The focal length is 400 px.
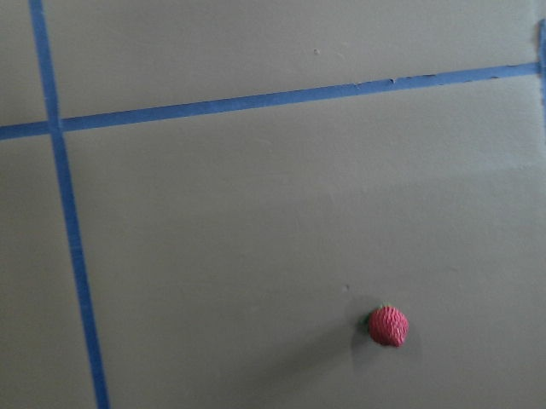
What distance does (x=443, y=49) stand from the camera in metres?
0.323

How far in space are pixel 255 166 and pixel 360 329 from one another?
159 millimetres

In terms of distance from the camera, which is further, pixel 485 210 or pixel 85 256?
pixel 485 210

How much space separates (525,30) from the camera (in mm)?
329

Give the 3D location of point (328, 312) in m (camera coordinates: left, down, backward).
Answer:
(-0.045, 0.086, -0.324)

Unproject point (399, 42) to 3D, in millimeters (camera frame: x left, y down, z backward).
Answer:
(-102, -133, -320)

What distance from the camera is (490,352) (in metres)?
0.339

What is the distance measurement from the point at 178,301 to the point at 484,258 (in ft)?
0.837

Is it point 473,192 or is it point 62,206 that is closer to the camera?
point 62,206

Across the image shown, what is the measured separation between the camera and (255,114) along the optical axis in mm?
311

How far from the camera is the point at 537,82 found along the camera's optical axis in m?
0.333

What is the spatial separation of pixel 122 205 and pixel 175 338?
11.2cm

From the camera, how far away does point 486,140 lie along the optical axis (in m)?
0.331

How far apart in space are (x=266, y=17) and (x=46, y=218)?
22.9 centimetres

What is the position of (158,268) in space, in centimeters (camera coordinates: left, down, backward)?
(9.0, 4.8, -31.0)

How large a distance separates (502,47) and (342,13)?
0.453 feet

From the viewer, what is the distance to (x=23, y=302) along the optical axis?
0.301 m

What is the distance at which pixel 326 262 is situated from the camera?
1.057ft

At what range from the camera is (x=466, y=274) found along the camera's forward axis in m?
0.334

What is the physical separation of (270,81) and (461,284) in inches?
9.05
